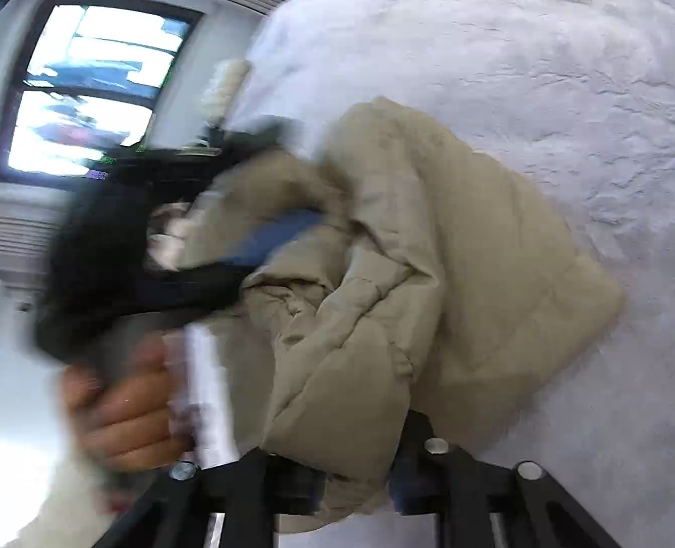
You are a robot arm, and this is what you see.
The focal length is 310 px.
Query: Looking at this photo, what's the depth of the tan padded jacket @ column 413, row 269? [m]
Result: I'd estimate 0.107 m.
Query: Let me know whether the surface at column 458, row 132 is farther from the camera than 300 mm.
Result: No.
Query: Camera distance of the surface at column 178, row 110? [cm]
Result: Maybe 147.8 cm.
